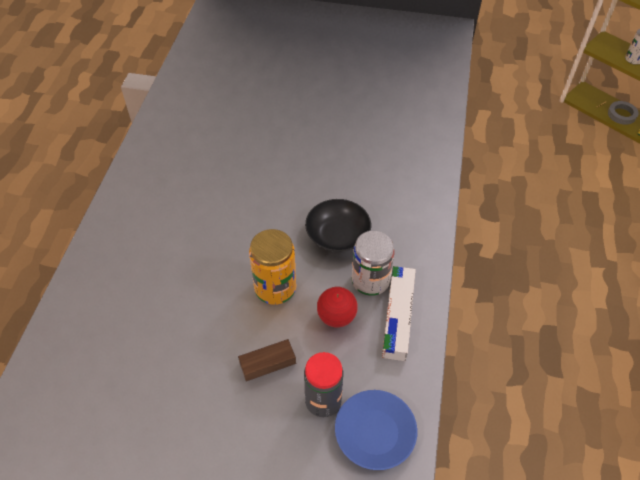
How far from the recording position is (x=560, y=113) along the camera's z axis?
8.943ft

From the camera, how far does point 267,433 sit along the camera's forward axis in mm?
1210

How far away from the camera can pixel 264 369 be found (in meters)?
1.26

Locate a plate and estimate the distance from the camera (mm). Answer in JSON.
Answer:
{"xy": [376, 429], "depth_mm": 1211}

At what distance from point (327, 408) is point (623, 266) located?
4.954 feet

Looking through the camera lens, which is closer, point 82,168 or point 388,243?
point 388,243

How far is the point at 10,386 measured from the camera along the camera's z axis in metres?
1.26

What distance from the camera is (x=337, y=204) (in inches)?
59.14

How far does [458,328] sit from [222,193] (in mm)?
970

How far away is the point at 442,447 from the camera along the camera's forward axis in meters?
1.89

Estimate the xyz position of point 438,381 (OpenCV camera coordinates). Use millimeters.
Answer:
(229, 273, 1272)

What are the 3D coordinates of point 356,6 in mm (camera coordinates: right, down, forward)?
(111, -709, 1998)

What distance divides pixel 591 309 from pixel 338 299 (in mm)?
1231

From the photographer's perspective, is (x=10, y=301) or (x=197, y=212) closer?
(x=197, y=212)

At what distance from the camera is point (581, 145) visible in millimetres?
2616

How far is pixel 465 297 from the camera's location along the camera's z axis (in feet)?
7.20

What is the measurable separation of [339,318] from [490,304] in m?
1.03

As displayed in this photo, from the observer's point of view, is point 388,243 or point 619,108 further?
point 619,108

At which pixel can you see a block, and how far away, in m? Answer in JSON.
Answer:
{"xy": [267, 360], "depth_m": 1.263}
